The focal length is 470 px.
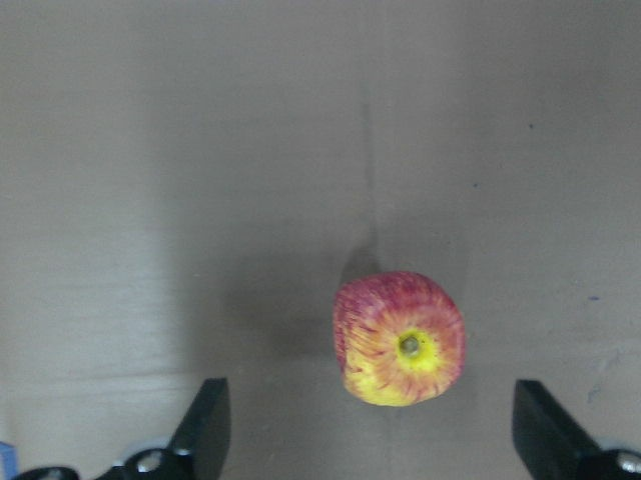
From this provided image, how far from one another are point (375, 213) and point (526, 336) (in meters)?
0.120

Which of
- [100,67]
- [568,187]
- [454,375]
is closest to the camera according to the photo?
[454,375]

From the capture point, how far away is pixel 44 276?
0.262 m

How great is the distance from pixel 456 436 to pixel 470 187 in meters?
0.153

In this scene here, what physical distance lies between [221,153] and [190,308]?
9.0 cm

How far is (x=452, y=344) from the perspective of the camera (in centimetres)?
21.9

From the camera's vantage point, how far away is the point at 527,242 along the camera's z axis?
0.908ft

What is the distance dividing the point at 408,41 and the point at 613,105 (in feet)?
0.413

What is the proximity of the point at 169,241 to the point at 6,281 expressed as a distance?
94 mm

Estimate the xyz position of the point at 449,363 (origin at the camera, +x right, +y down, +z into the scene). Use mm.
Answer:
(56, 58, 220)

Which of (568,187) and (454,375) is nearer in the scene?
(454,375)

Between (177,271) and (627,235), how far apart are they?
0.267m

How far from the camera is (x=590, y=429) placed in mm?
294

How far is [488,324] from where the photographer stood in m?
0.281

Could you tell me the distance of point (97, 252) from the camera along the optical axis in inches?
10.33

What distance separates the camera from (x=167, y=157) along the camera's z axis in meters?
0.259

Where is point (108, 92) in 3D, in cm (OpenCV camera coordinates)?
(-12.0, -8.0, 25.3)

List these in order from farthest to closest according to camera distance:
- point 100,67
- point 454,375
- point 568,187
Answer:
1. point 568,187
2. point 100,67
3. point 454,375

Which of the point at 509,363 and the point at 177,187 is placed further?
the point at 509,363

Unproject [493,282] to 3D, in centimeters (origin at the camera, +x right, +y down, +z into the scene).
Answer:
(9.8, 2.6, 27.8)

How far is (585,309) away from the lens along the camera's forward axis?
284 mm

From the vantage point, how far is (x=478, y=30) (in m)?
0.261

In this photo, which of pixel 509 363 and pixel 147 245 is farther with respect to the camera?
pixel 509 363
